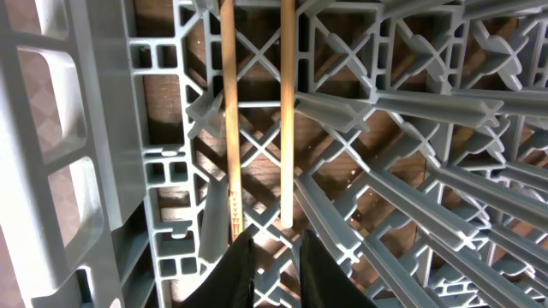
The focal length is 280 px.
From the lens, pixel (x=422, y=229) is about 8.4 in away.
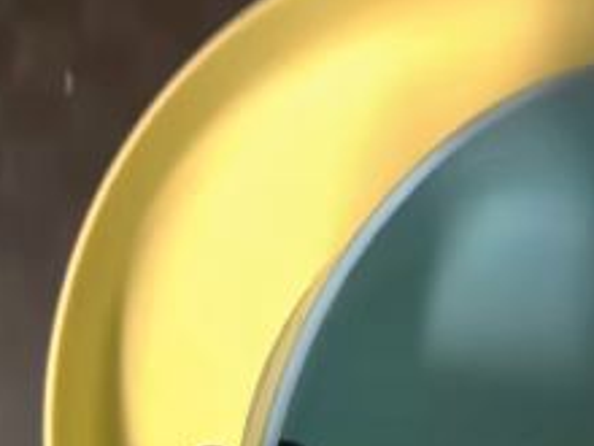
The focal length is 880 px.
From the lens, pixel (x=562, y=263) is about 5.1 in away.
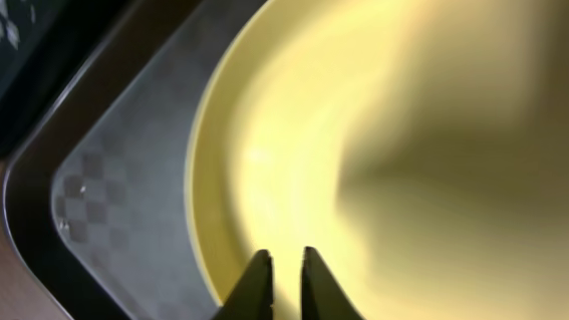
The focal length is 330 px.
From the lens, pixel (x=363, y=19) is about 4.4 in away.
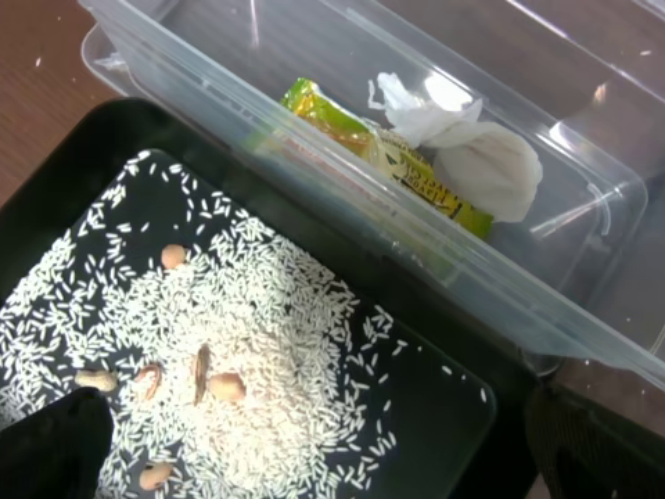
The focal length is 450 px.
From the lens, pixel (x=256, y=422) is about 9.1 in away.
